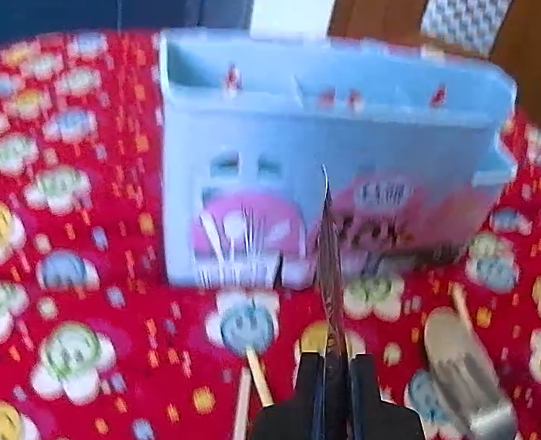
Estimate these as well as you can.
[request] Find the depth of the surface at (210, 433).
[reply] 18.2cm
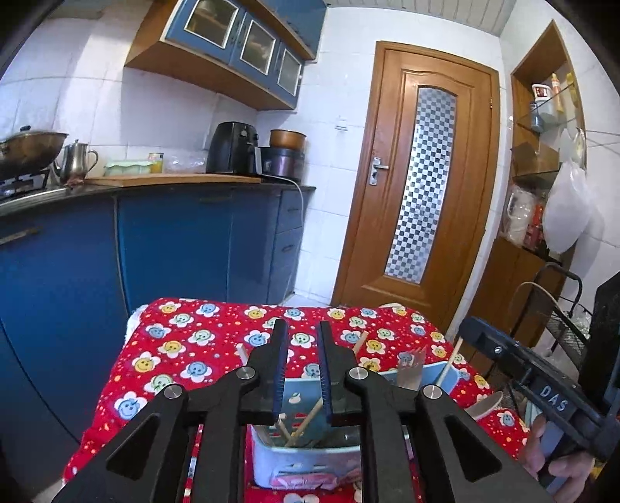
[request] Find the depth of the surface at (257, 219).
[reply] 105.4cm
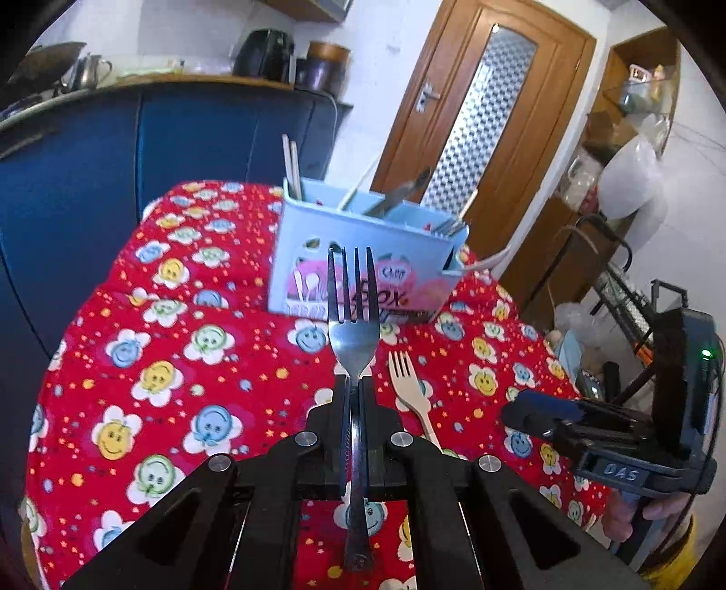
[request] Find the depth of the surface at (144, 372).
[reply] 16.0cm
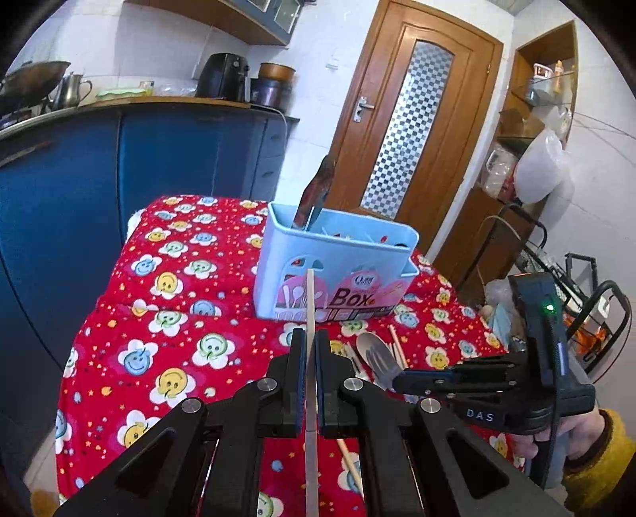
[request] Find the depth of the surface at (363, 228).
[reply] 29.2cm
